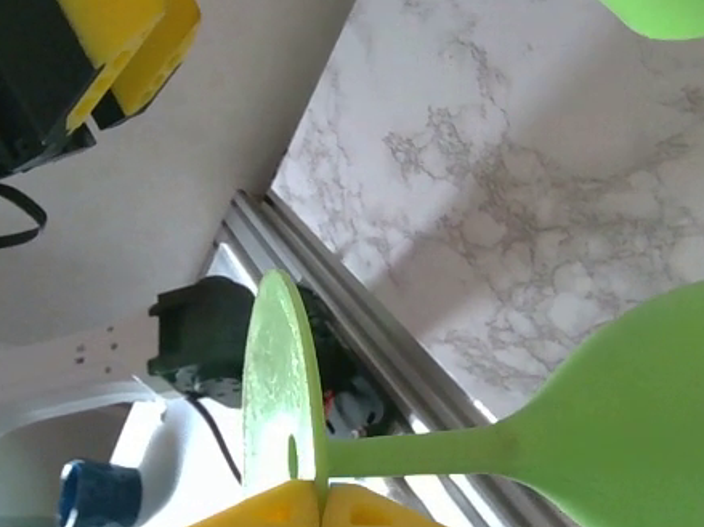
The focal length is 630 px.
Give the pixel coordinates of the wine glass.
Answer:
(701, 430)

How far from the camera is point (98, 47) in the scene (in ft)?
0.721

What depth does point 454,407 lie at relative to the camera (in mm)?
432

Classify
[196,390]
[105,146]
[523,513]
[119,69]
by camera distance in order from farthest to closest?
1. [105,146]
2. [196,390]
3. [523,513]
4. [119,69]

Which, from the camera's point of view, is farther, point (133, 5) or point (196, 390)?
point (196, 390)

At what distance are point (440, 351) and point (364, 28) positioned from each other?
13.88 inches

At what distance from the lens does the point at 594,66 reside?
1.311 ft

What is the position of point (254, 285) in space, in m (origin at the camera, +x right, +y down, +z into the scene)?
(-0.108, 0.025, 0.690)

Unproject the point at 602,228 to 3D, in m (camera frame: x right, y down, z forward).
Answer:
(0.142, -0.020, 0.368)

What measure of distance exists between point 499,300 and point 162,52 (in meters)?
0.254

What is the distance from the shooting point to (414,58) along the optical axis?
55.2 centimetres

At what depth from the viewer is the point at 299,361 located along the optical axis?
0.109 metres

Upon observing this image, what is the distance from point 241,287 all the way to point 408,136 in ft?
0.618

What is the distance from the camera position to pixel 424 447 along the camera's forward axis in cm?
12.9

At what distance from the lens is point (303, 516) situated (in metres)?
0.078

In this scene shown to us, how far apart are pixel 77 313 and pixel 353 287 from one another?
1.342 feet

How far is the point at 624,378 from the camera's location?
0.442ft

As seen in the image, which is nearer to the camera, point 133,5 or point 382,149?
point 133,5
